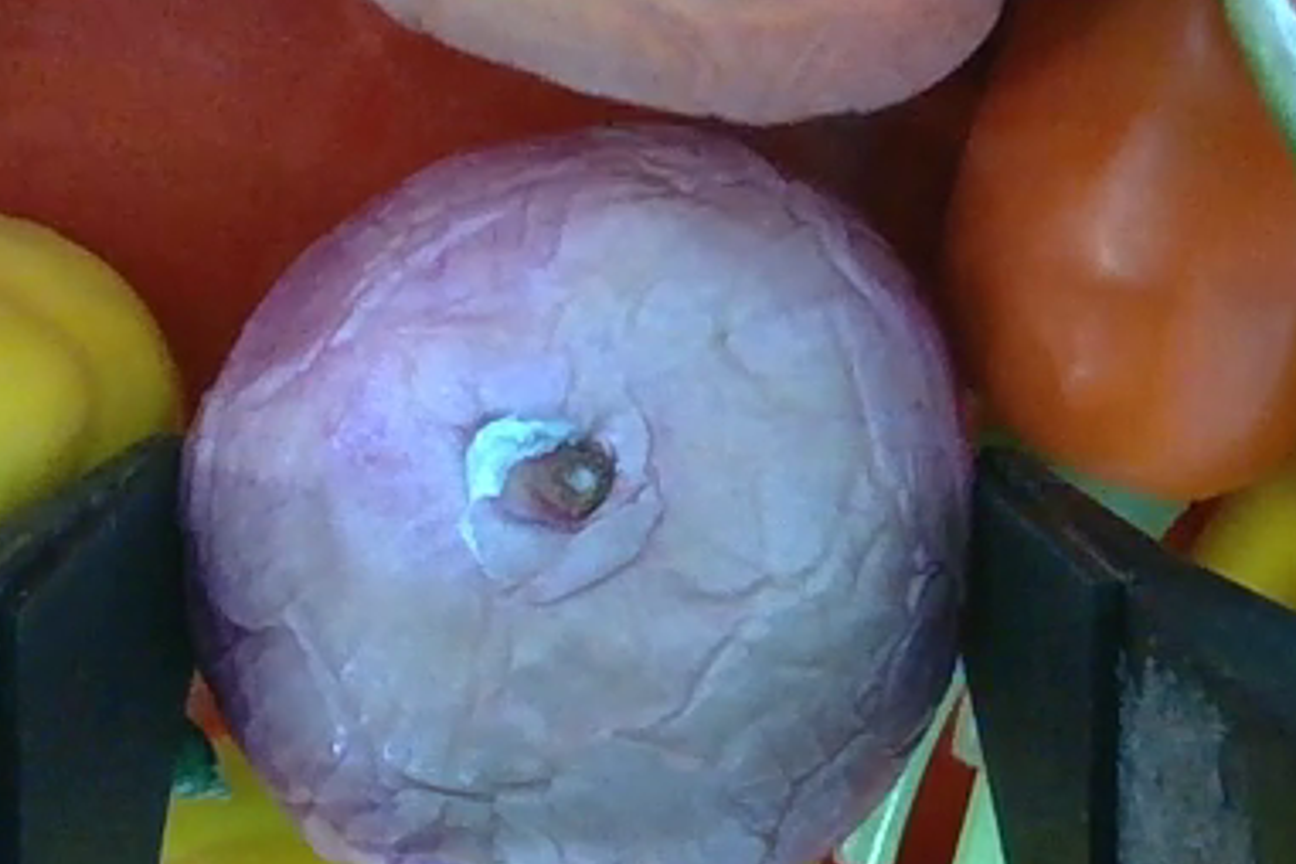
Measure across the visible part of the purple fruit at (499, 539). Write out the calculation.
Real size: about 6.6 cm
Opposite edges: (196, 566), (965, 498)
Size in the image = sqrt((965 - 196)^2 + (566 - 498)^2) = 772 px
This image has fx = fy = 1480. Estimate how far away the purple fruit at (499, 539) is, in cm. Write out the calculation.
Depth = focal length * real size / size in the image = 1480 * 6.6 / 772 = 12.7 cm
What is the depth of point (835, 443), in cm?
12.2
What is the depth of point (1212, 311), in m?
0.138
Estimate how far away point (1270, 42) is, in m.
0.090
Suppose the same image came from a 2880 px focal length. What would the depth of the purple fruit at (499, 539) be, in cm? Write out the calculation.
Depth = focal length * real size / size in the image = 2880 * 6.6 / 772 = 24.6 cm
